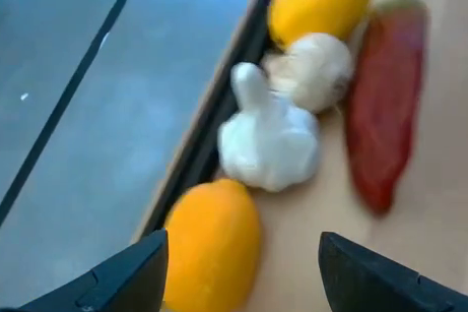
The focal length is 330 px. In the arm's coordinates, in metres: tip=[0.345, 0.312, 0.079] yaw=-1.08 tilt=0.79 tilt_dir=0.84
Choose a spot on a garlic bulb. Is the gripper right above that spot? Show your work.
Garlic bulb: pixel (272, 143)
Going straight down, the gripper lands at: (285, 273)
Error right in the image: about 0.005 m (as if seen from straight overhead; perspective puts the point's pixel left of the landing spot)
Error up in the image: about 0.060 m
Image right, in the arm's axes = (cos(yaw), sin(yaw)) = (cos(-1.08), sin(-1.08)) = (0.471, -0.882)
Image up, in the arm's axes = (-sin(yaw), cos(yaw)) = (0.882, 0.471)
Move = error right * image right + error up * image up = 0.005 * (0.471, -0.882) + 0.060 * (0.882, 0.471) = (0.055, 0.024) m
Goal = tip + move = (0.345, 0.312) + (0.055, 0.024) = (0.400, 0.336) m
Length of the move = sqrt(0.055^2 + 0.024^2) = 0.060 m
Lined up (within 0.02 m)? 0.060 >= 0.02, so no
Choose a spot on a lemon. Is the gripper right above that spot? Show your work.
Lemon: pixel (206, 255)
Going straight down, the gripper lands at: (285, 273)
Error right in the image: about -0.029 m
Error up in the image: about 0.004 m
Image right, in the arm's axes = (cos(yaw), sin(yaw)) = (cos(-1.08), sin(-1.08)) = (0.471, -0.882)
Image up, in the arm's axes = (-sin(yaw), cos(yaw)) = (0.882, 0.471)
Move = error right * image right + error up * image up = -0.029 * (0.471, -0.882) + 0.004 * (0.882, 0.471) = (-0.010, 0.027) m
Goal = tip + move = (0.345, 0.312) + (-0.010, 0.027) = (0.335, 0.339) m
Length of the move = sqrt((-0.010)^2 + 0.027^2) = 0.029 m
Lined up (within 0.02 m)? 0.029 >= 0.02, so no
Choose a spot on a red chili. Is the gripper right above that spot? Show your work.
Red chili: pixel (384, 106)
Going straight down, the gripper lands at: (285, 273)
Error right in the image: about 0.062 m
Error up in the image: about 0.080 m
Image right, in the arm's axes = (cos(yaw), sin(yaw)) = (cos(-1.08), sin(-1.08)) = (0.471, -0.882)
Image up, in the arm's axes = (-sin(yaw), cos(yaw)) = (0.882, 0.471)
Move = error right * image right + error up * image up = 0.062 * (0.471, -0.882) + 0.080 * (0.882, 0.471) = (0.100, -0.017) m
Goal = tip + move = (0.345, 0.312) + (0.100, -0.017) = (0.445, 0.295) m
Length of the move = sqrt(0.100^2 + (-0.017)^2) = 0.101 m
Lined up (within 0.02 m)? 0.101 >= 0.02, so no
